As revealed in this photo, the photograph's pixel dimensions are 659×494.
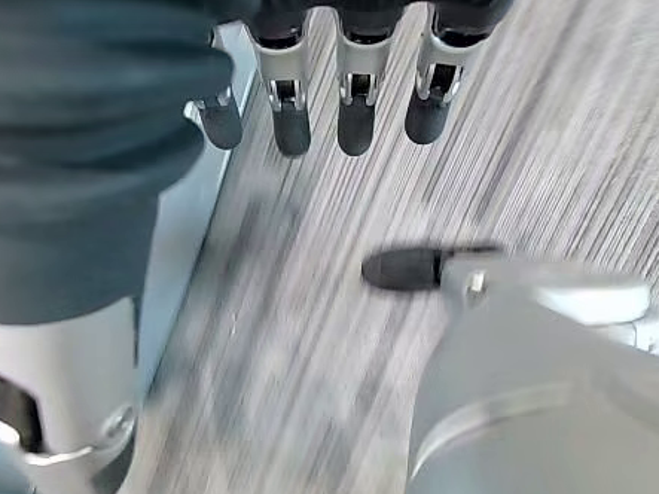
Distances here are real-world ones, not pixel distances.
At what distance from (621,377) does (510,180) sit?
46.0 centimetres

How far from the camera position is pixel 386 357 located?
1.933 ft

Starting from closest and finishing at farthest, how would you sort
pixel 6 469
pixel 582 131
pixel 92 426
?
pixel 92 426
pixel 6 469
pixel 582 131

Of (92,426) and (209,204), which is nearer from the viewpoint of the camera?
(92,426)

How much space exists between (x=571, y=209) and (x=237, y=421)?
0.51m

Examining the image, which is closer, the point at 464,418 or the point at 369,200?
the point at 464,418

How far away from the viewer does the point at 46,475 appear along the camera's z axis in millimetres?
102

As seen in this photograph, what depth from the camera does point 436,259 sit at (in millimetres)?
572

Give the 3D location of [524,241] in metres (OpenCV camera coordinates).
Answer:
(0.230, -0.006, 0.559)

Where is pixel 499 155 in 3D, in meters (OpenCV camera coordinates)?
(0.199, -0.107, 0.562)

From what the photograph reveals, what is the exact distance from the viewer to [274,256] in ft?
2.05

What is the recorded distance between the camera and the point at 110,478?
11.2 centimetres

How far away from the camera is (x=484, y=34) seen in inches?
4.90

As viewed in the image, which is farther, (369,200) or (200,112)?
(369,200)

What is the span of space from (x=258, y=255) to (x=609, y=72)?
1.524ft

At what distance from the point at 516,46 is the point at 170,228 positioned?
17.64 inches

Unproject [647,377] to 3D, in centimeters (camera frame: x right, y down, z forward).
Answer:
(8.9, 3.7, 13.2)

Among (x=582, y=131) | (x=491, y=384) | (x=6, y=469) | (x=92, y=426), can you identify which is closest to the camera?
(x=92, y=426)

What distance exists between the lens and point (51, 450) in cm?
9.7

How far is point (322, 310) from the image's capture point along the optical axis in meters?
0.61

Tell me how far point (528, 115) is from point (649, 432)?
49.7cm

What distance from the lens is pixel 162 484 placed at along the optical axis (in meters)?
0.67

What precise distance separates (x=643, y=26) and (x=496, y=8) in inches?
22.88
